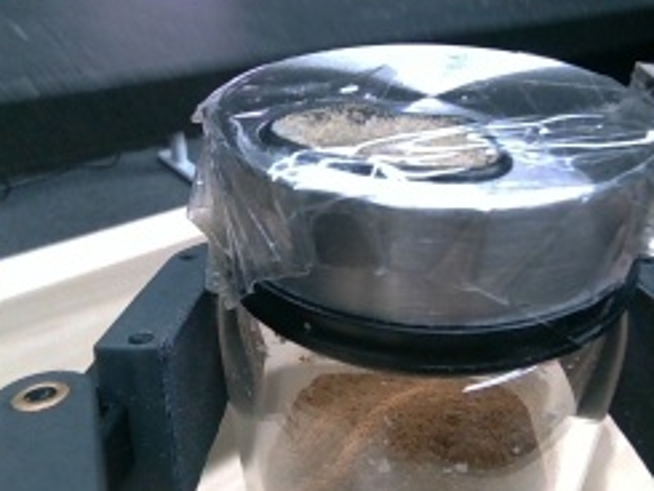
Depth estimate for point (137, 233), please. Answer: about 500 mm
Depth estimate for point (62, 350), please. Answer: about 368 mm
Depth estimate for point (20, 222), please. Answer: about 1836 mm
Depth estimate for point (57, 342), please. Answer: about 375 mm
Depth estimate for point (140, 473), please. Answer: about 75 mm
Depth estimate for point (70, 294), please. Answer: about 419 mm
